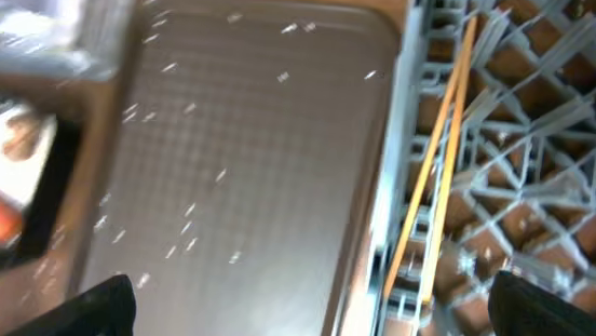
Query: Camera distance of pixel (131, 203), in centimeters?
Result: 38.7 cm
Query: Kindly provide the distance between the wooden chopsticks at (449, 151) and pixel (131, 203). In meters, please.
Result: 0.326 m
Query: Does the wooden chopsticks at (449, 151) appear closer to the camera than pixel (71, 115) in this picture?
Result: yes
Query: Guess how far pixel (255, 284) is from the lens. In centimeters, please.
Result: 33.7 cm
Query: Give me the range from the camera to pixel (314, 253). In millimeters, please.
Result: 325 mm
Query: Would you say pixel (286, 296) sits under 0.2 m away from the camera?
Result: no
